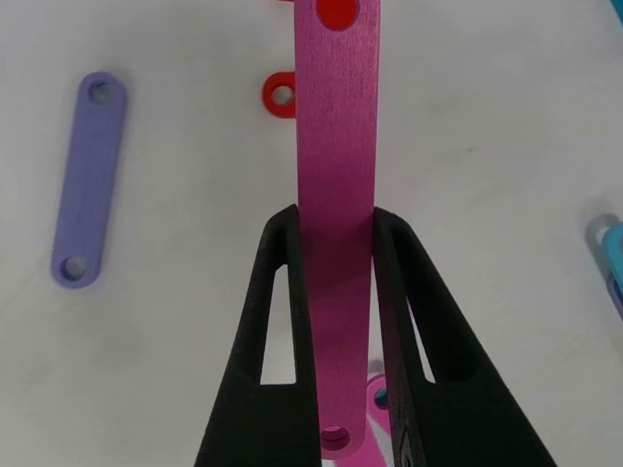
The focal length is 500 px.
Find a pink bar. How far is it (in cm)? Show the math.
Pixel: (338, 163)
Opposite edges: (299, 220), (371, 219)
Size in the image = sqrt((371 - 299)**2 + (220 - 219)**2) = 72 px
True size ~ 1.7 cm
Distance = focal length * true size / size in the image = 500 * 1.7 / 72 = 11.8 cm
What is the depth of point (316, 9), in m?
0.104
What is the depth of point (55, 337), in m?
0.207
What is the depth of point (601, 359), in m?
0.231
